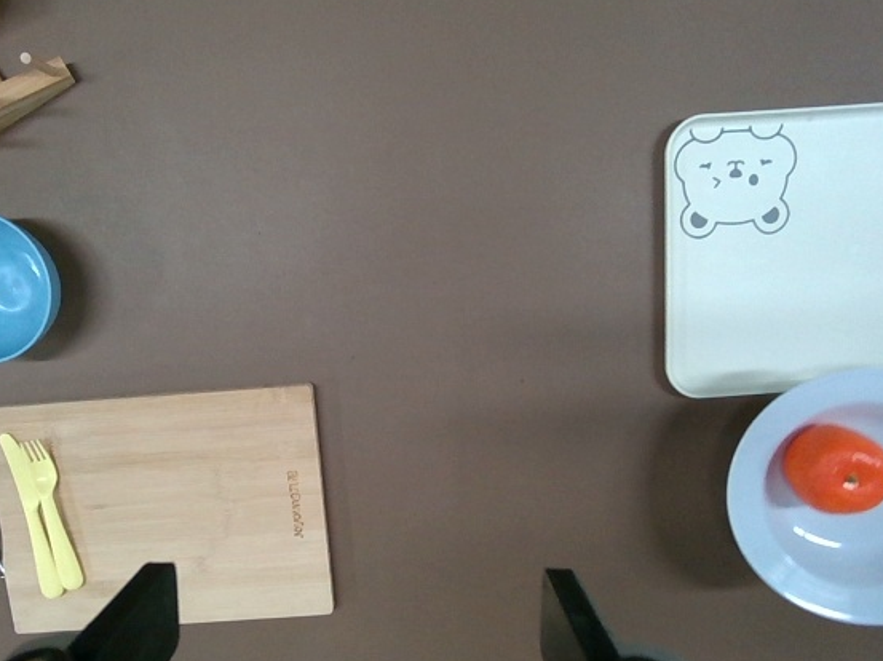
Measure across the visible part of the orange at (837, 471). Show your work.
Physical size: about 8.2 cm
Edge pixels: (827, 511), (848, 428)
Size in the image = sqrt((848 - 827)^2 + (511 - 428)^2) = 86 px
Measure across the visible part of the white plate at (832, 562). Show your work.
Physical size: about 23.2 cm
Edge pixels: (816, 380), (816, 612)
Size in the image = 612 - 380 = 232 px
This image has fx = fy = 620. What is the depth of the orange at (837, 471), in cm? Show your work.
Distance from the camera = focal length * physical size / size in the image = 620 * 8.2 / 86 = 59.1 cm
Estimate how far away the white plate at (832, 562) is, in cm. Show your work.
Distance from the camera = focal length * physical size / size in the image = 620 * 23.2 / 232 = 62.0 cm
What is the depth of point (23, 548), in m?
0.619
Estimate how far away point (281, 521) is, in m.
0.617
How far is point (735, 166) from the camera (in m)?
0.580
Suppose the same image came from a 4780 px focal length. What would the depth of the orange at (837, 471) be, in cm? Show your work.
Distance from the camera = focal length * physical size / size in the image = 4780 * 8.2 / 86 = 455.8 cm
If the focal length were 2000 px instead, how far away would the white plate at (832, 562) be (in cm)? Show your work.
Distance from the camera = focal length * physical size / size in the image = 2000 * 23.2 / 232 = 200.0 cm
